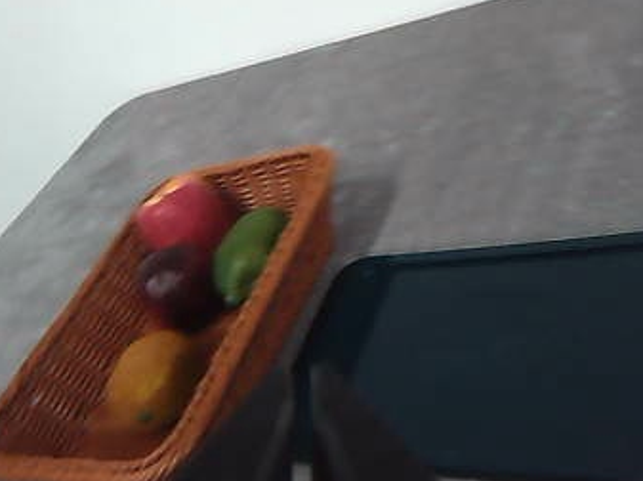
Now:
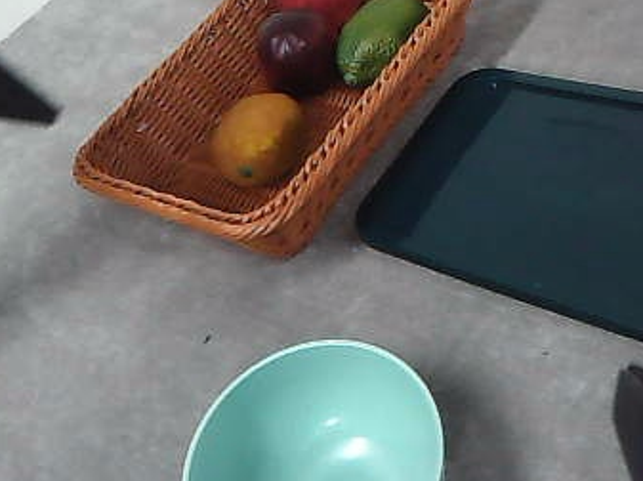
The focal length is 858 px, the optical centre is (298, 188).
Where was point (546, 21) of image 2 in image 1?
[404, 204]
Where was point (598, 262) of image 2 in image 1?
[502, 416]
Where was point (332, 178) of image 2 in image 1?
[230, 399]
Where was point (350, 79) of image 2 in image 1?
[230, 299]
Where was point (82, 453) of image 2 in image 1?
out of view
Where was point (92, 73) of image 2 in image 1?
out of view
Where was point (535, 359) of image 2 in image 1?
out of view
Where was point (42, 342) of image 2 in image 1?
out of view
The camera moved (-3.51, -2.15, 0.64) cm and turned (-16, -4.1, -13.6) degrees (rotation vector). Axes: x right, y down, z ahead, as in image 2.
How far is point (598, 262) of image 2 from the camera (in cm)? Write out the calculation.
In image 1: (502, 416)
Lens distortion: small
Corrected for the turn = (502, 416) rotated by (16, 4.1, 13.6) degrees = (528, 222)
Parallax in x = 528 − 598 = -70 px
Pixels from centre = 528 − 298 = 230 px
Depth = (focal length × move right − pixels from centre × move ahead) / parallax = (858 × (-3.51) − 230 × 0.64) / (-70) = (-3011.58 − 147.2) / (-70) = -3158.78 / (-70) = 45.1 cm
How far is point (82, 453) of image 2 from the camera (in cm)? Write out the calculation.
In image 1: out of view, so can't triangulate
Depth by eye ≈ 48.9 cm
